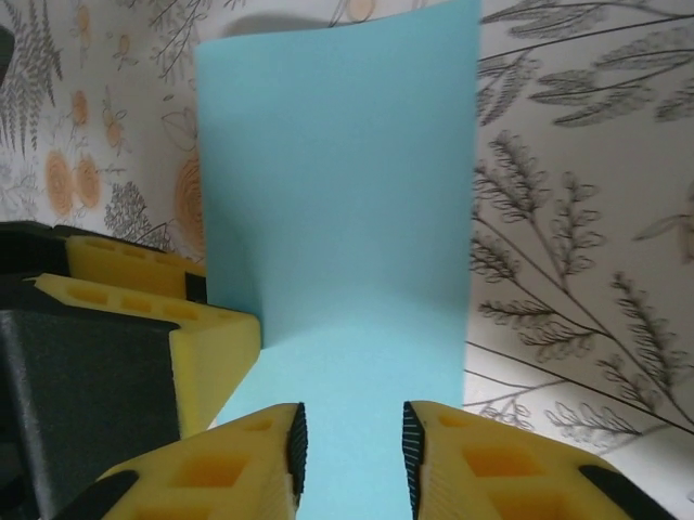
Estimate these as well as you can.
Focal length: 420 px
1. Is the surface at (x=596, y=203) less than 21 centimetres from the camera? Return a boolean.
true
2. Give the depth of the surface at (x=611, y=115) relative to the camera.
8.6 centimetres
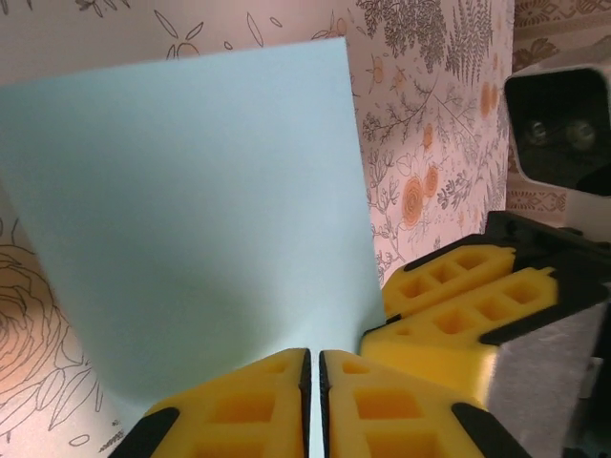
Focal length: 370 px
3. Is the surface at (x=449, y=184) less than 24 centimetres from the camera? Return a boolean.
false
4. Give the depth of the surface at (x=521, y=361) relative to the camera.
9.9 centimetres
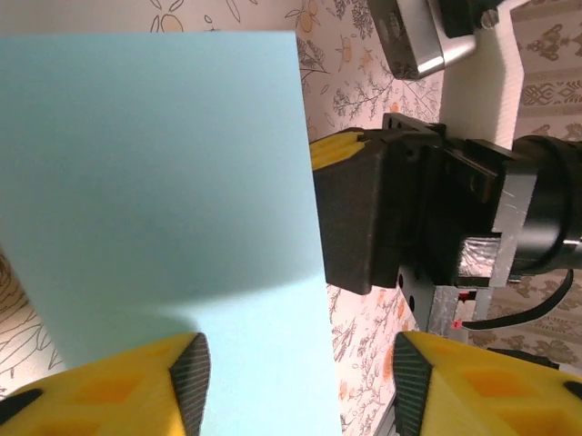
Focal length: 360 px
5. Is the surface at (x=567, y=170) less than 20 centimetres from the camera? Return a boolean.
true
6. Give the depth of the surface at (x=539, y=225) relative to the camera.
13.3 centimetres
